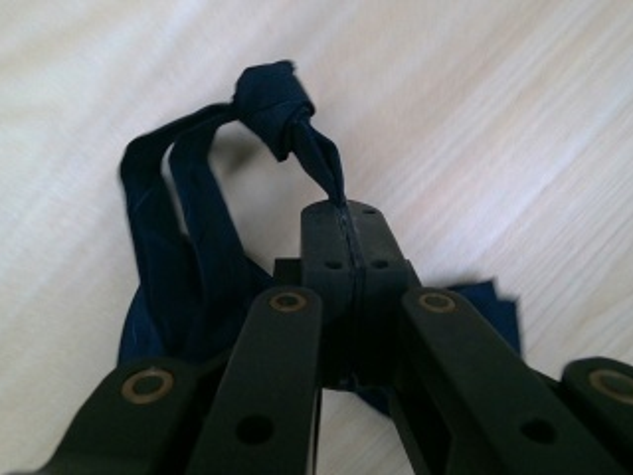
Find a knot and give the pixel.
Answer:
(273, 97)

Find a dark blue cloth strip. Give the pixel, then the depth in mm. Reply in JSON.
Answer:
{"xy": [194, 238], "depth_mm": 115}

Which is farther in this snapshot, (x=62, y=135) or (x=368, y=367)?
(x=62, y=135)

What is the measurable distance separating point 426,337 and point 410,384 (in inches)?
0.61

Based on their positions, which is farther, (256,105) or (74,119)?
(74,119)

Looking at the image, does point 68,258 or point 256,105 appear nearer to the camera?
point 256,105

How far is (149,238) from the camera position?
11.6cm

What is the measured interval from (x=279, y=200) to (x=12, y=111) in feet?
0.283

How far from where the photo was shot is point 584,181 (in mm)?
141

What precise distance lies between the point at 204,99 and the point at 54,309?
0.259 feet

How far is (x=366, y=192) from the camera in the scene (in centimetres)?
13.5

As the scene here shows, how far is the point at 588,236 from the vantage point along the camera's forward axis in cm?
14.1

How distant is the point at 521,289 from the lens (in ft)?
0.454

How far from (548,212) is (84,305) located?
14.9 cm

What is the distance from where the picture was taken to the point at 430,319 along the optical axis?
0.242ft

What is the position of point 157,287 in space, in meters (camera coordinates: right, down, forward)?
(-0.042, 0.013, 0.113)

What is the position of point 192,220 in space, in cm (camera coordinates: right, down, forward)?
(-3.3, -0.5, 11.5)

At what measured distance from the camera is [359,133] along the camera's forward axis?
0.445ft

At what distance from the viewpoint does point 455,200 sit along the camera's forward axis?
13.8 cm
